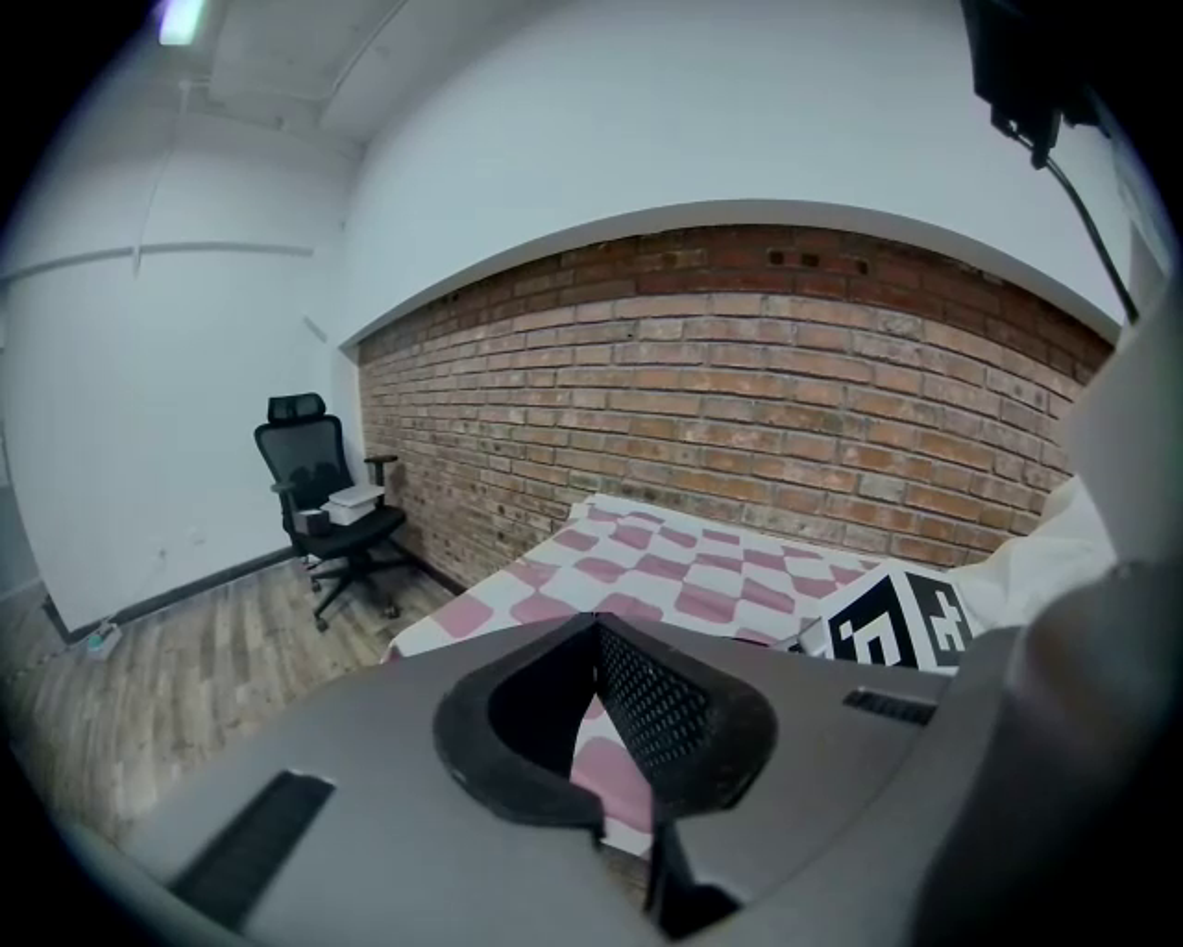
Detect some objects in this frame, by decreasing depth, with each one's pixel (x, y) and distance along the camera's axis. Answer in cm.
- white box: [357, 494]; 126.3 cm
- white box: [341, 515]; 113.4 cm
- pink checkered tablecloth: [633, 559]; 49.2 cm

